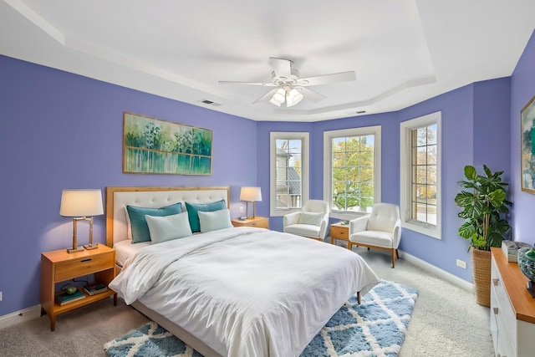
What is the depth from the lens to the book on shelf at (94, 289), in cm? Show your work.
Edges: (84, 290), (107, 287)
Physical size across the view ≈ 23.9 cm
Size in pixels = √((107 − 84)² + (290 − 287)²) = 23 px
Focal length ≈ 270 px
Distance = focal length × physical size ÷ size in pixels = 270 × 23.9 ÷ 23 = 280.6 cm
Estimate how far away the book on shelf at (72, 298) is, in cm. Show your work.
Edges: (56, 301), (83, 293)
Physical size across the view ≈ 26.8 cm
Size in pixels = √((83 − 56)² + (301 − 293)²) = 28 px
Distance = focal length × physical size ÷ size in pixels = 270 × 26.8 ÷ 28 = 258.4 cm
